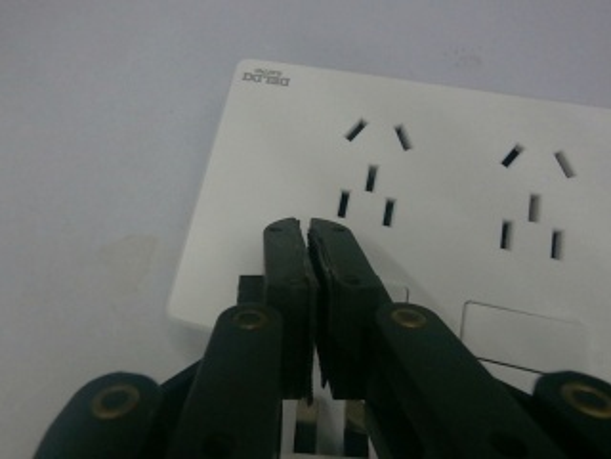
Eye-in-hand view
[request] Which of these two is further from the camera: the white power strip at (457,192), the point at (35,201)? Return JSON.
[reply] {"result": "point at (35,201)"}
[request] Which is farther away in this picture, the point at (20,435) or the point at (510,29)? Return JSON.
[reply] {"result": "point at (510,29)"}
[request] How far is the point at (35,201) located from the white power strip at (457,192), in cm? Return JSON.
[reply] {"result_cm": 14.7}
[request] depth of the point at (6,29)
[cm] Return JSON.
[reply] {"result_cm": 16.7}
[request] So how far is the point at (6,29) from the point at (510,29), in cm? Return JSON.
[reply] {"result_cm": 20.7}
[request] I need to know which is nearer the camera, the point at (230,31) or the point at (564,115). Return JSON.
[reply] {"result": "point at (564,115)"}
